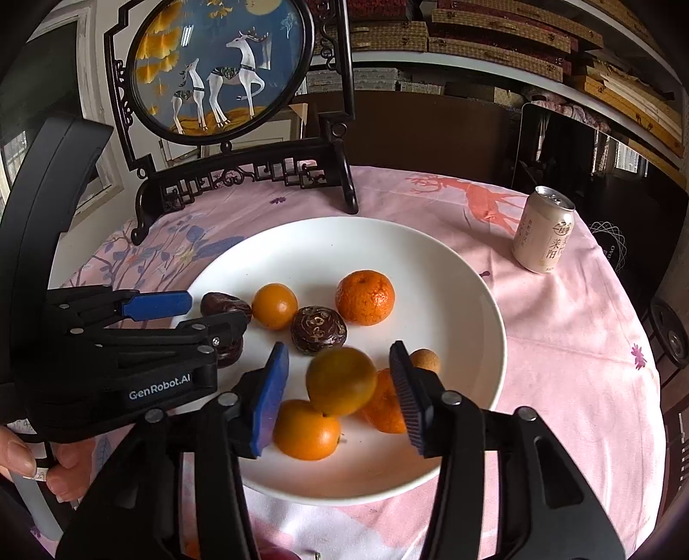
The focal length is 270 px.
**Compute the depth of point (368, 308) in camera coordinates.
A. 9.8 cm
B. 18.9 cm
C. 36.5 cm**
B

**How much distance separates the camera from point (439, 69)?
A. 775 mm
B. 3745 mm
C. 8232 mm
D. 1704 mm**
A

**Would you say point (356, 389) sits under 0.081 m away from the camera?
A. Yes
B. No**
B

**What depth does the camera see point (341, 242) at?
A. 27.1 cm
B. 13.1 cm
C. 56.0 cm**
A

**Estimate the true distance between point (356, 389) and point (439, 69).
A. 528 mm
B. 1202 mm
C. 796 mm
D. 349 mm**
B

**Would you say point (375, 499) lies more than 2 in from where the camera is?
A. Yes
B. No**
A

